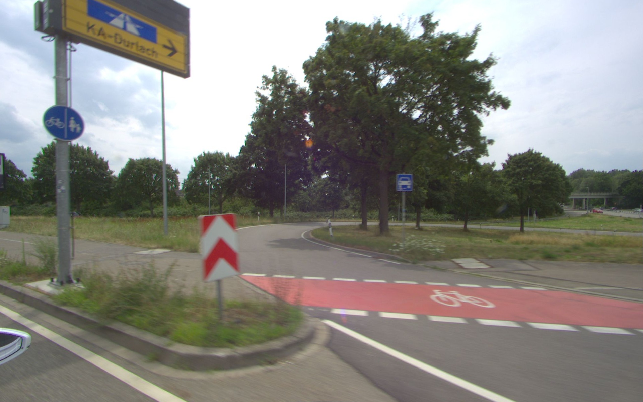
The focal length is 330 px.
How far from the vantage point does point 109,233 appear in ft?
46.3

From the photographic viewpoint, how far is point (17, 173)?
5312 cm

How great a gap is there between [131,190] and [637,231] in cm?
9673

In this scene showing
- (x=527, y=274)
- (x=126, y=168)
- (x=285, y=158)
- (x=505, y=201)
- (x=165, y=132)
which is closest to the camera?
(x=527, y=274)

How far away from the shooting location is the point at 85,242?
40.7 feet

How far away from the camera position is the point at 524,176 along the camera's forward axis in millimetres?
53503

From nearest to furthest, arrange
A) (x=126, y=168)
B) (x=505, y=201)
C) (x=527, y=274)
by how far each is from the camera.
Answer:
1. (x=527, y=274)
2. (x=505, y=201)
3. (x=126, y=168)

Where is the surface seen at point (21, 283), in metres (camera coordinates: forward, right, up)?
(6.08, -5.55, -1.36)

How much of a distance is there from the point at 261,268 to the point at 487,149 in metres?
17.7

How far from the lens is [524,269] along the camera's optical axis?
30.6 ft

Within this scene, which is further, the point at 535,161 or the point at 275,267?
the point at 535,161

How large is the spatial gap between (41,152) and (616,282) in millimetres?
68040

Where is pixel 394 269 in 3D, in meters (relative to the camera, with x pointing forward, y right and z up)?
(9.65, 2.13, -1.77)

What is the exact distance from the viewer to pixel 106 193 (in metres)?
56.8

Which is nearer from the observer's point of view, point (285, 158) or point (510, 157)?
point (285, 158)

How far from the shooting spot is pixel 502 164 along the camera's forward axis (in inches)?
2337

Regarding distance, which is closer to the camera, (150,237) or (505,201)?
(150,237)

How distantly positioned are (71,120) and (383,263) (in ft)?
28.7

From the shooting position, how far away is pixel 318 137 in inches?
723

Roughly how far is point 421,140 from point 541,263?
23.7ft

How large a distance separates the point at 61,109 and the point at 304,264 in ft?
21.6

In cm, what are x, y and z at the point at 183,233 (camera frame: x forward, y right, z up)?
(1456, -613, -114)

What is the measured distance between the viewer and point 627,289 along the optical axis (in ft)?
23.1
